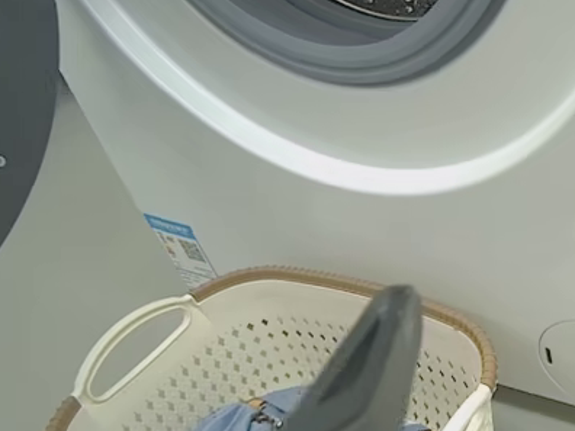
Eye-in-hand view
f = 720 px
How far away does pixel (437, 67) sit from the point where this was shot? Measure in mm. 469
Is it pixel (86, 274) or pixel (536, 356) that's farther from the camera? pixel (86, 274)
how much farther is pixel (54, 290) compared to pixel (400, 346)
Measure in mm. 914
Taking depth into account, what's the distance between pixel (536, 356) and pixel (86, 274)? Measure in mm. 652
Work out how far pixel (296, 144) is from the camera's viewpoint. Measure in mm. 598
So how far away from us is pixel (198, 64) in this picture? Measure in mm. 623
